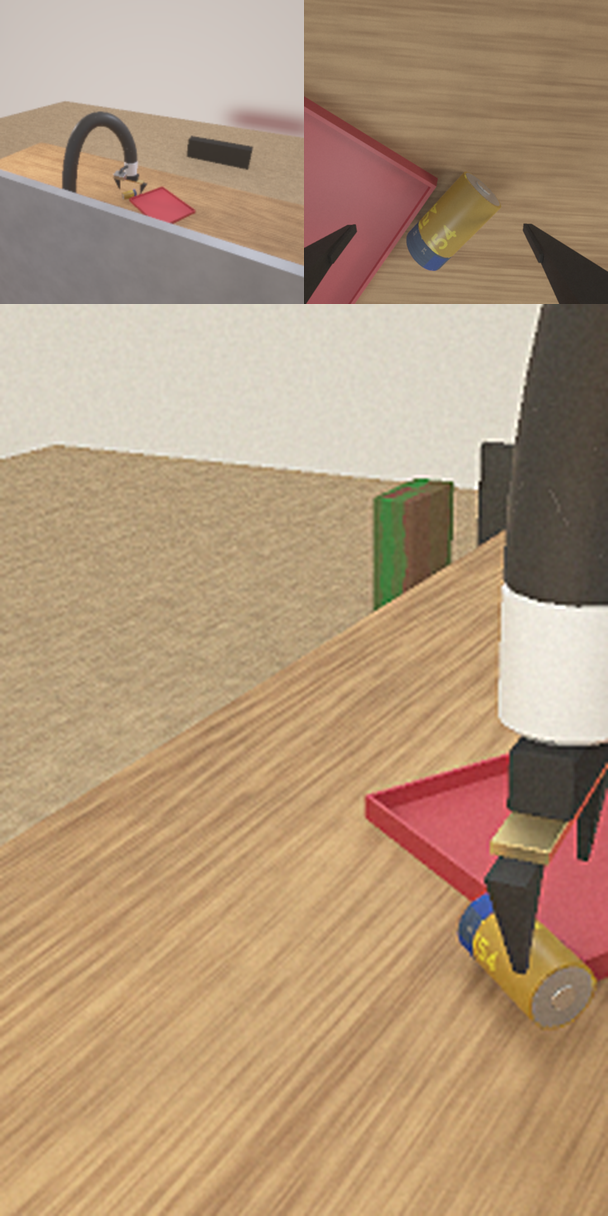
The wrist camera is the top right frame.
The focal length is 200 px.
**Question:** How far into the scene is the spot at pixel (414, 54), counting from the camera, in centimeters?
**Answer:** around 12.9 cm

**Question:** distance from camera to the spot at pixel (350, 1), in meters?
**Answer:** around 0.121 m

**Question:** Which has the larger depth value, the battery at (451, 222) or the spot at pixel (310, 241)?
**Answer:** the spot at pixel (310, 241)

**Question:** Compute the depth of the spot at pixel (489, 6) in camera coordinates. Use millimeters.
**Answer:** around 123 mm

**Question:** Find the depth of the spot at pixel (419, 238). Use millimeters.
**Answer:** around 130 mm

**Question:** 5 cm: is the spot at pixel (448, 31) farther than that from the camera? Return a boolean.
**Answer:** true

